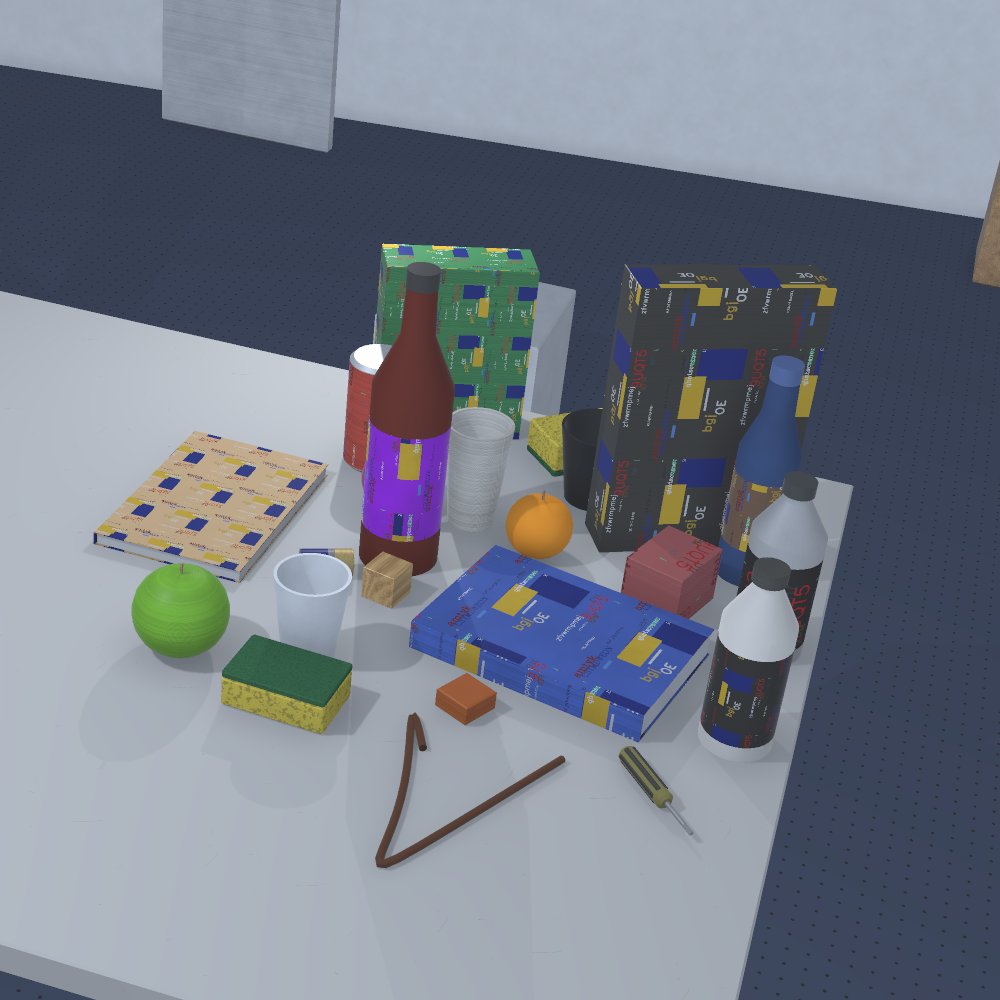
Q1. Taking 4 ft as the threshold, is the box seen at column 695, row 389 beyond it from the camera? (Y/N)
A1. Y

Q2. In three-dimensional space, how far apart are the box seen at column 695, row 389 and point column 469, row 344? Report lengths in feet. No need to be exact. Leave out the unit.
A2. 1

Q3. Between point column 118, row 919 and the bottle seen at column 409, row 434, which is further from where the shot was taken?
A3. bottle seen at column 409, row 434

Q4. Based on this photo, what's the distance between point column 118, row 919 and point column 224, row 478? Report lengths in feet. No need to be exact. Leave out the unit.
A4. 2

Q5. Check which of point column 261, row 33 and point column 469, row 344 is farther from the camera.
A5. point column 261, row 33

